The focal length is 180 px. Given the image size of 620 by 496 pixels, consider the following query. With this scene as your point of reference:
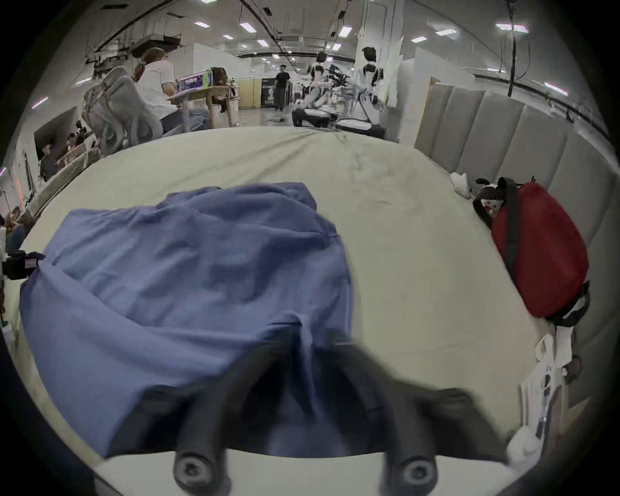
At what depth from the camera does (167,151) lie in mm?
429

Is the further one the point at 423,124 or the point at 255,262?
the point at 423,124

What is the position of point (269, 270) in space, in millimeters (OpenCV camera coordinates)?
(-34, 18, 152)

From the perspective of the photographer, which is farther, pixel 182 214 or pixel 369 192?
pixel 369 192

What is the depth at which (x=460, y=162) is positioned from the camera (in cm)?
42.8

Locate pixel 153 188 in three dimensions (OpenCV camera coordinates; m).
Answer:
(-0.303, -0.117, 0.259)

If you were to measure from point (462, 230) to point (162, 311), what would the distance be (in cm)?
43.0

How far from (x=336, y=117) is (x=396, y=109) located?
1.160m

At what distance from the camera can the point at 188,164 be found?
0.335 meters

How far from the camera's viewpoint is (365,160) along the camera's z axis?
41.5 centimetres

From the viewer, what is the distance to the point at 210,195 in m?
0.187

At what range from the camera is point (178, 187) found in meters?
0.261

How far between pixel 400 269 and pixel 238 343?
0.556ft

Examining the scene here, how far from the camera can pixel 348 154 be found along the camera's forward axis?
438 millimetres

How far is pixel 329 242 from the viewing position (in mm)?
178

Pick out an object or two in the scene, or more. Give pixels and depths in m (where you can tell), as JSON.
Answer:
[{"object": "shirt", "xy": [188, 268], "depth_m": 0.139}, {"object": "red bag", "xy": [540, 254]}]

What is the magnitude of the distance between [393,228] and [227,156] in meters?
0.379
